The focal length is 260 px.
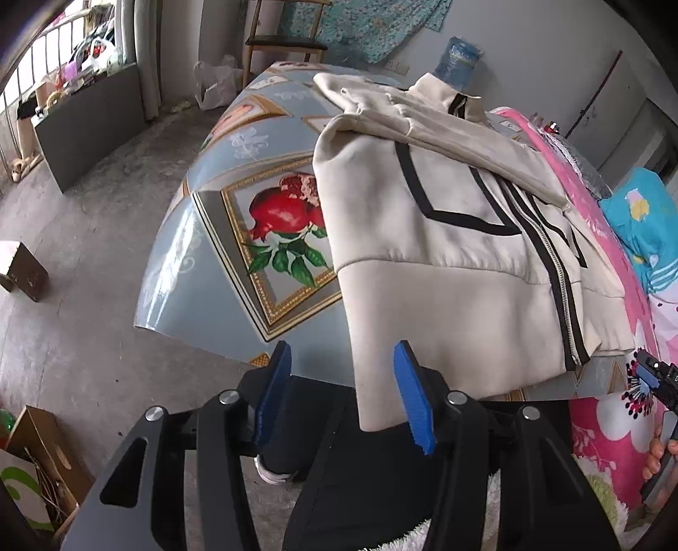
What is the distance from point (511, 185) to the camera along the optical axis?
0.288 metres

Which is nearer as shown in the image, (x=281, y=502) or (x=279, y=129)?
(x=279, y=129)

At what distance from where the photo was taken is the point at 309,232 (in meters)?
0.167

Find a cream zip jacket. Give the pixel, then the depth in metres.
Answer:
[445,237], 0.174 metres

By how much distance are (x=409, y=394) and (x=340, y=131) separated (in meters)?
0.240

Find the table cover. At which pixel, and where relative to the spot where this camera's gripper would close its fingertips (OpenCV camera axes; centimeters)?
(254, 271), offset (-4.9, -4.2, 1.6)

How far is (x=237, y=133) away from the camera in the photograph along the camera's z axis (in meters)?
0.218

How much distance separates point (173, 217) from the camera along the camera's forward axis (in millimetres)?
165

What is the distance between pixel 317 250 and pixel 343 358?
0.224 ft

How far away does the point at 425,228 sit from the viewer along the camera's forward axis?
0.176 metres

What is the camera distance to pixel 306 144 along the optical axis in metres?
0.220

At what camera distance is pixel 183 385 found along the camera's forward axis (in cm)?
50.7

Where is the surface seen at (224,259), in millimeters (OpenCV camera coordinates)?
(-69, -15, 146)

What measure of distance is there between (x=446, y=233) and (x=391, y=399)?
4.84 inches

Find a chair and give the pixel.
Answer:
(279,38)

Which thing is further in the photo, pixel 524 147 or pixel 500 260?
pixel 524 147

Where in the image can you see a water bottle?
[459,63]

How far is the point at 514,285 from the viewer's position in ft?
0.544

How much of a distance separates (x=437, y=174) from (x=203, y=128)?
3.926 ft

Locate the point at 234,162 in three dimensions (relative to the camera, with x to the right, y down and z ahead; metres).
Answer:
(-0.087, -0.101, 0.189)

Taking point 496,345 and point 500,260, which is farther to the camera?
point 500,260
